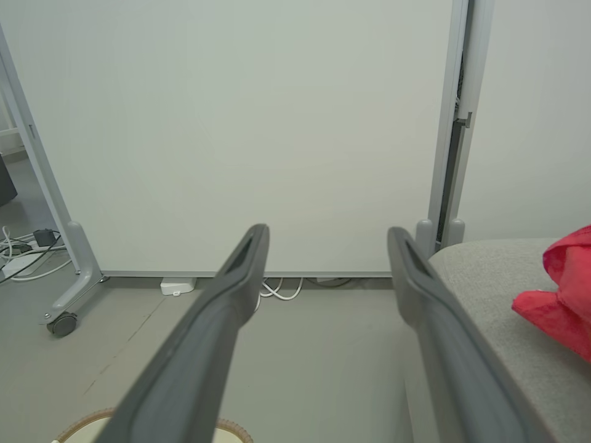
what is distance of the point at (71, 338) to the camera 82.3 cm
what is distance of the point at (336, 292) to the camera 87.0 cm
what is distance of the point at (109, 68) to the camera 68.1 cm
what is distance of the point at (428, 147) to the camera 64.0 cm
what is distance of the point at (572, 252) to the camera 23.4 cm
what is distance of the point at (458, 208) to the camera 69.0 cm
